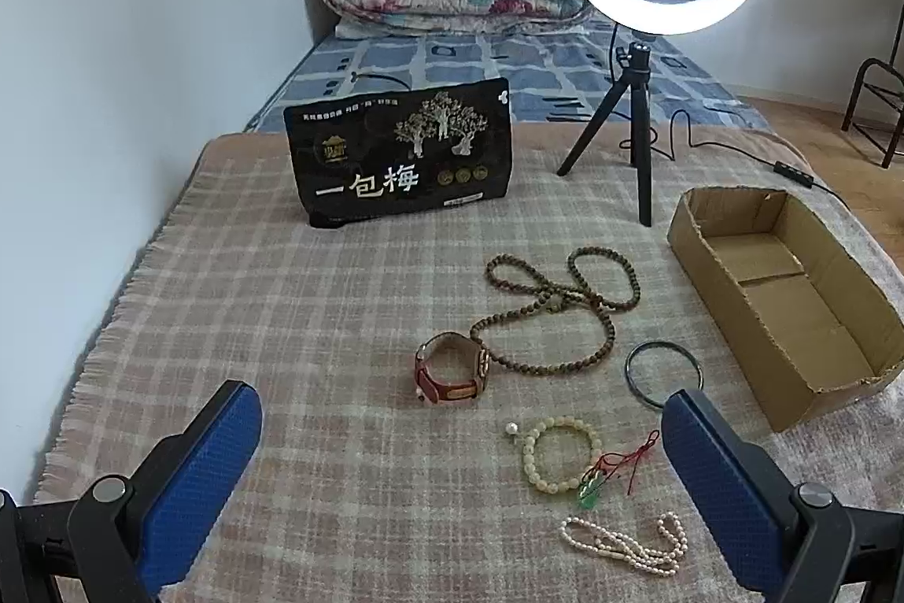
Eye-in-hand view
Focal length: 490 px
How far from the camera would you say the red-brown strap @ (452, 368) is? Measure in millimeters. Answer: 384 millimeters
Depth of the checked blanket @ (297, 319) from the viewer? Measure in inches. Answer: 17 inches
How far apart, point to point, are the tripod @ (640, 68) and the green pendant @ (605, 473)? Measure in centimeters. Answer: 41 centimeters
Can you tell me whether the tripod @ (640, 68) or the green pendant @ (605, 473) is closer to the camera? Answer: the green pendant
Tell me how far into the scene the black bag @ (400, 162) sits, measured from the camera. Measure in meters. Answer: 0.51 meters
